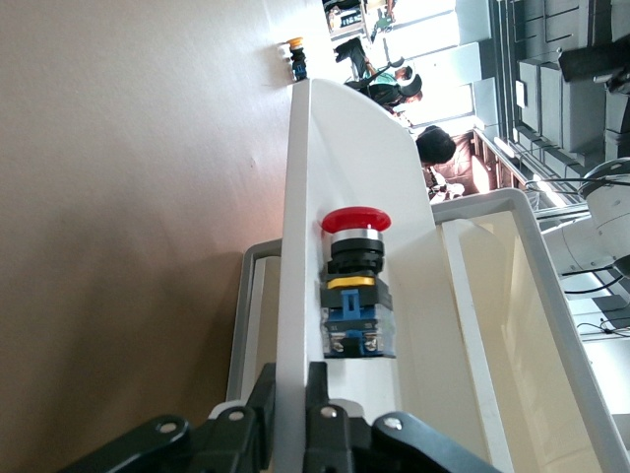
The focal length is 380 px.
What's the 3D distance the spot at (417, 206) to the button at (355, 287)? Measure in inches. -> Estimated: 7.6 in.
please estimate depth for the wall at (305, 197)
Measure in inches. -> About 8.0 in from the camera.
Find the depth of the spot at (213, 261). Measure in inches. -> 14.2 in, roughly.
How much more distant than the button at (355, 287) is the spot at (121, 281)? Measure in inches. -> About 1.5 in.
